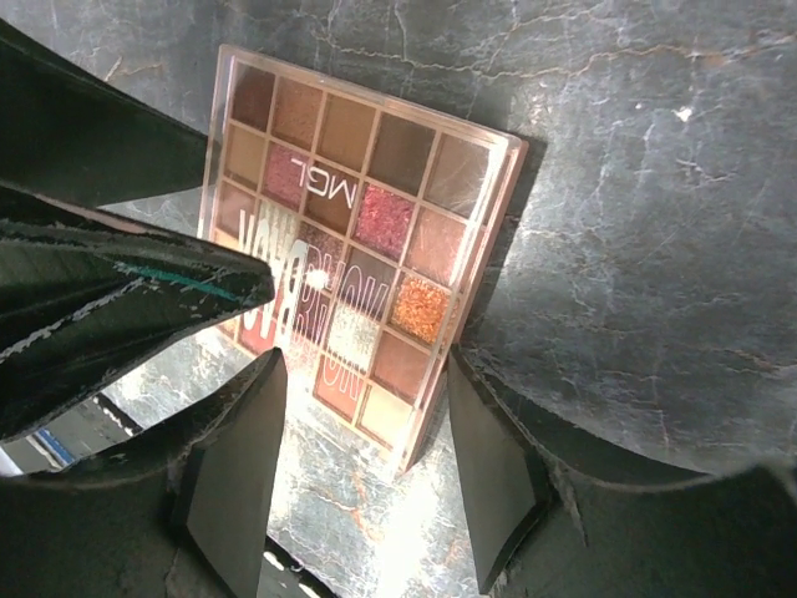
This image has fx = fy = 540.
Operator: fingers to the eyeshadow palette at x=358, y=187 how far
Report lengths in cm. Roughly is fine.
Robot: It measures 5 centimeters.
